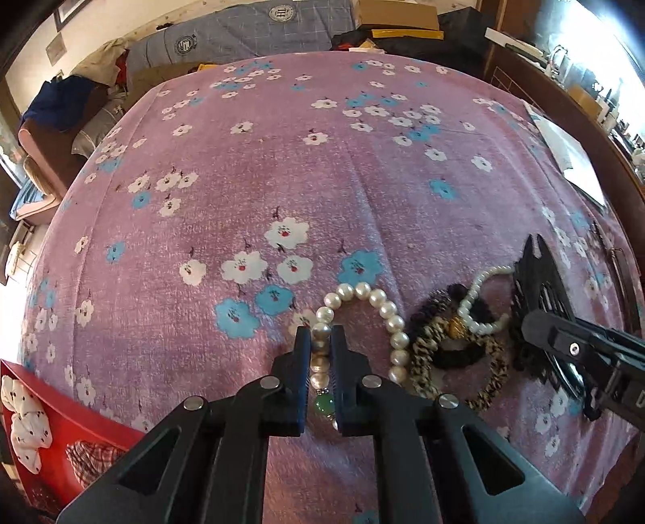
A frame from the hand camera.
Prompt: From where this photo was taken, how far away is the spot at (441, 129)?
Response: About 213 millimetres

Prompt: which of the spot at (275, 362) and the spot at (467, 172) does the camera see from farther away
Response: The spot at (467, 172)

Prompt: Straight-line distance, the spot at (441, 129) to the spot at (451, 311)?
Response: About 204 millimetres

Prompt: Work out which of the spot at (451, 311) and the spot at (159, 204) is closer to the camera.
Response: The spot at (451, 311)

